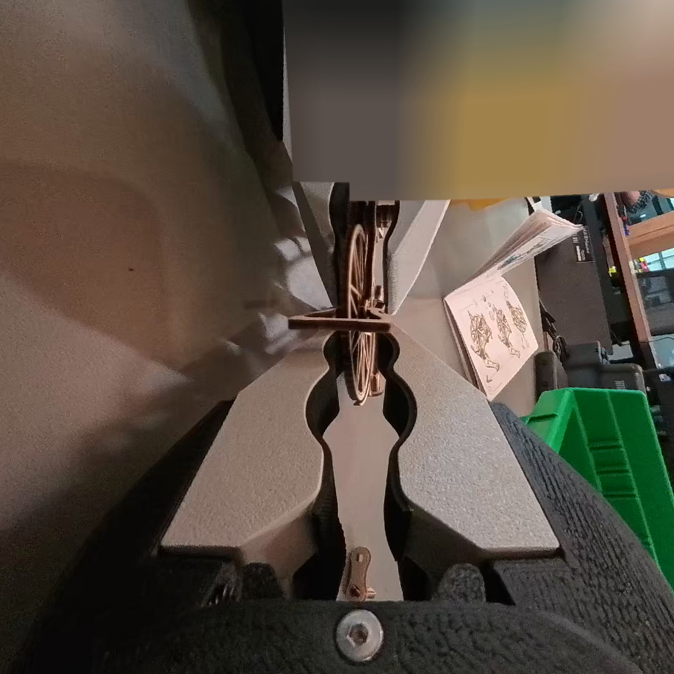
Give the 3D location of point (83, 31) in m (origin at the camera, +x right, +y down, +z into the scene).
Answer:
(-0.081, -0.098, 0.141)

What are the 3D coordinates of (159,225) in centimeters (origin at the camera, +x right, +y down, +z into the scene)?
(-6.0, -3.7, 14.2)

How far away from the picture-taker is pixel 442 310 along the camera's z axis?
0.969ft

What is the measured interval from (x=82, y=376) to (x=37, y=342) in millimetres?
13

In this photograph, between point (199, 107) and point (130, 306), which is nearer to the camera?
point (130, 306)

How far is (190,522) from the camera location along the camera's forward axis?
0.224 feet

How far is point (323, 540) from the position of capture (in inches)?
6.15

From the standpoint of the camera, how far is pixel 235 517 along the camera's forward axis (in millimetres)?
68

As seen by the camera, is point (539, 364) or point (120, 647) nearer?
point (120, 647)

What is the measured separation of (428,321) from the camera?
0.894 ft

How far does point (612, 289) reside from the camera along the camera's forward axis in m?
1.845

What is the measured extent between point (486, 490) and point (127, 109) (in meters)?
0.162

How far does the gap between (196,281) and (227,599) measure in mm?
110

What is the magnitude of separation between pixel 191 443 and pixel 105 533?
2.2cm

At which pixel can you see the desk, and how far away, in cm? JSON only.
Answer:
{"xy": [44, 144], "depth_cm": 12.2}

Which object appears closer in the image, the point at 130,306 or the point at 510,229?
the point at 130,306

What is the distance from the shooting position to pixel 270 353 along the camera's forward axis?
0.535ft

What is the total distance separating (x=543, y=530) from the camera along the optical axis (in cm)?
6.2
